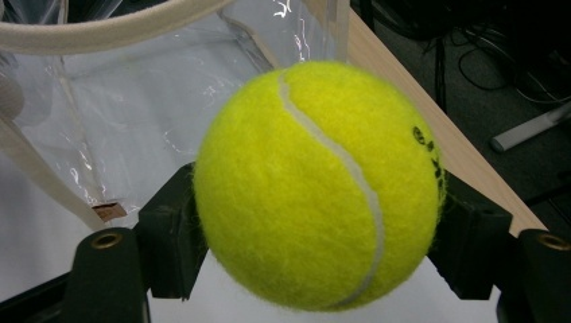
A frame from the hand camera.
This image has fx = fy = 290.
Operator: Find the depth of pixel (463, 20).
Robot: From the viewpoint of this photo, pixel (463, 20) is 1.488 m away.
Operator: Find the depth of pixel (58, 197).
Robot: From the viewpoint of this photo, pixel (58, 197) is 0.184 m away.
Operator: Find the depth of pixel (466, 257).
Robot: From the viewpoint of this photo, pixel (466, 257) is 0.071 m away.
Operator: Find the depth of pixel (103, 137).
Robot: From the viewpoint of this photo, pixel (103, 137) is 0.312 m away.
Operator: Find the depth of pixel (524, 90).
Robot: From the viewpoint of this photo, pixel (524, 90) is 1.383 m away.
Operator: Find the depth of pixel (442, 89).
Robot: From the viewpoint of this photo, pixel (442, 89) is 1.329 m away.
